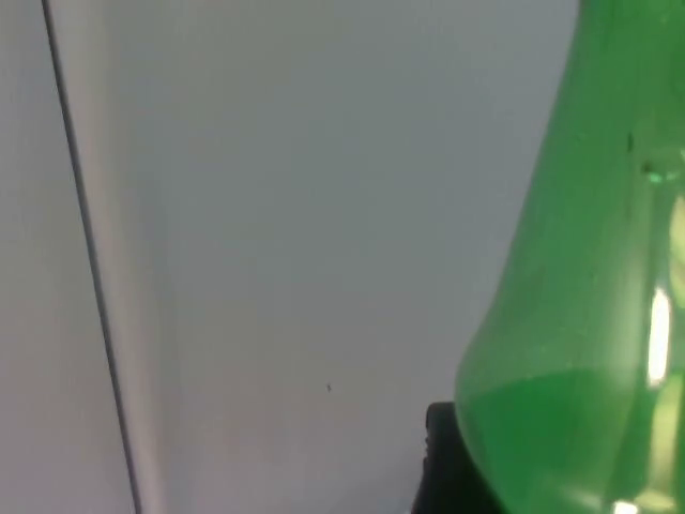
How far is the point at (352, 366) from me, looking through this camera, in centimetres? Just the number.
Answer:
37.3
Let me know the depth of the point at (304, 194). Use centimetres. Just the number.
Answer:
33.1
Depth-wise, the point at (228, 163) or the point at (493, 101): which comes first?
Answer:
point at (228, 163)
